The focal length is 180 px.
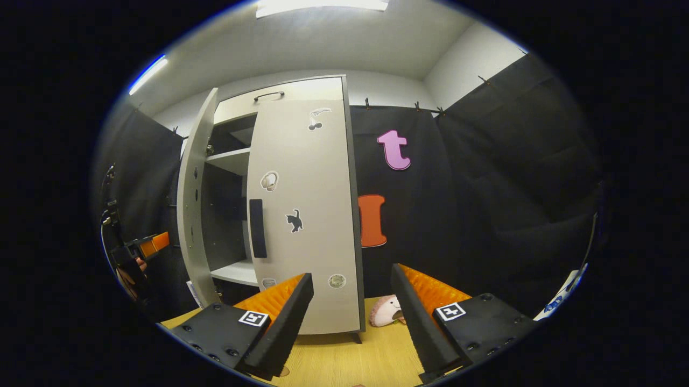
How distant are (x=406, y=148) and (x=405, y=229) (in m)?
0.554

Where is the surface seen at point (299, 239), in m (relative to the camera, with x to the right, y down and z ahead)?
(-0.117, 0.122, 0.414)

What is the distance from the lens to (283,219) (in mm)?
419

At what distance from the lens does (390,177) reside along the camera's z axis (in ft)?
3.099

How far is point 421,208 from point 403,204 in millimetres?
116

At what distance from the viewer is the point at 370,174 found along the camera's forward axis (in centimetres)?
94.5

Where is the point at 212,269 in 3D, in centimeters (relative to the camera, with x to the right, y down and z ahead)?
(-49.6, 30.4, 44.5)

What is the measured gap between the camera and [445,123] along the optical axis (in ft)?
3.156

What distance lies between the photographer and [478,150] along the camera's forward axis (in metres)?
0.744

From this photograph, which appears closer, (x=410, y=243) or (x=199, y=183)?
(x=199, y=183)

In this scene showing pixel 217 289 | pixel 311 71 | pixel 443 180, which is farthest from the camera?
pixel 311 71

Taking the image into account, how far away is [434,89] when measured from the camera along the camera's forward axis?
1427 millimetres

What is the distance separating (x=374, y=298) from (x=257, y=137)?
3.554 ft

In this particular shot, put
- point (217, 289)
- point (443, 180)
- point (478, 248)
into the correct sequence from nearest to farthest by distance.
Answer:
point (217, 289)
point (478, 248)
point (443, 180)

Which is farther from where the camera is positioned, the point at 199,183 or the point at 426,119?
the point at 426,119

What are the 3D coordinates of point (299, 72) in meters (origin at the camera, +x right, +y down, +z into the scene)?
(-0.531, -1.647, 1.446)

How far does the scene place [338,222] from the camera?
0.425m

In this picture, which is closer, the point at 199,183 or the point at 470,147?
the point at 199,183

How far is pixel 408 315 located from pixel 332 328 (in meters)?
0.483

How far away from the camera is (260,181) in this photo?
0.429m

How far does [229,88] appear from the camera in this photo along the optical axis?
4.499 ft

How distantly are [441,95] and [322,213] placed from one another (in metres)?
1.959

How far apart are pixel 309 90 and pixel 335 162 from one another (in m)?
0.328
